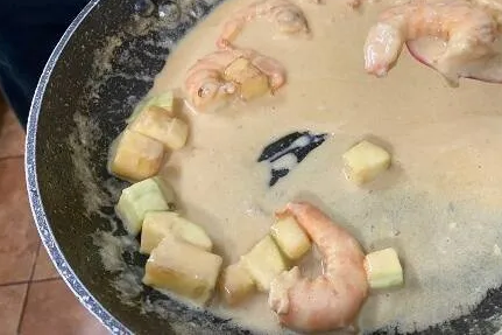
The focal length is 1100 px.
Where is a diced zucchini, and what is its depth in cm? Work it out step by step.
Pixel: (183, 270)
Edges: (149, 258), (216, 281)
Span in the image = √((216 − 149)² + (281 − 258)²) = 71 px
Real span ≈ 2.7 cm
Distance = focal length × real span ÷ span in the image = 1100 × 2.7 ÷ 71 = 41.8 cm
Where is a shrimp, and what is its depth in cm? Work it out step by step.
Pixel: (428, 23)
Edges: (365, 42), (495, 26)
Span in the image = √((495 − 365)² + (42 − 26)²) = 131 px
Real span ≈ 5.4 cm
Distance = focal length × real span ÷ span in the image = 1100 × 5.4 ÷ 131 = 45.3 cm
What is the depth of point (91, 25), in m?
0.491
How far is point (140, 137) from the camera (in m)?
0.465
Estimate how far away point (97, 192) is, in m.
0.460
